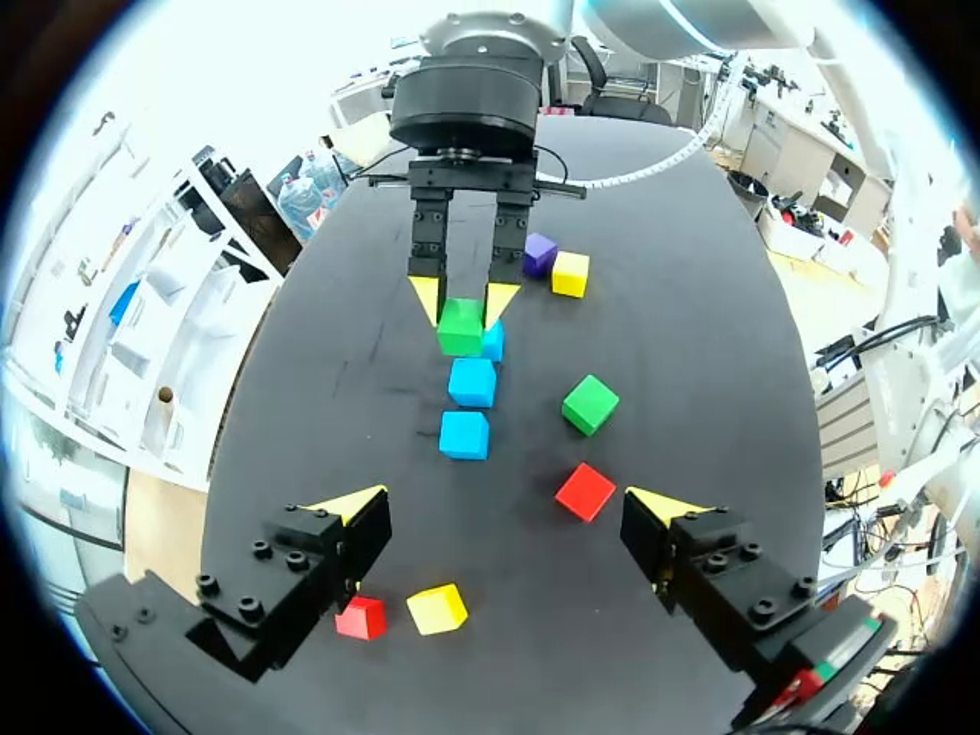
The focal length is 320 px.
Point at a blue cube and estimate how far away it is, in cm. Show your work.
Location: (464, 437)
Edges: (440, 436), (487, 436)
Size in the image = 487 - 440 = 47 px
True size ~ 3.5 cm
Distance from the camera = focal length * true size / size in the image = 320 * 3.5 / 47 = 23.8 cm
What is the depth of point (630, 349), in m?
0.272
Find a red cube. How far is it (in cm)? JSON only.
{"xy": [587, 490], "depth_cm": 20.1}
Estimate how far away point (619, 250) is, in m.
0.325
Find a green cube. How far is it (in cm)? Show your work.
Location: (590, 405)
Edges: (573, 391), (605, 419)
Size in the image = sqrt((605 - 573)**2 + (419 - 391)**2) = 43 px
True size ~ 3.1 cm
Distance from the camera = focal length * true size / size in the image = 320 * 3.1 / 43 = 23.1 cm
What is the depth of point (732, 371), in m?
0.249
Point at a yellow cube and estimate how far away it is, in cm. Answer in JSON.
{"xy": [437, 608], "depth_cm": 17.4}
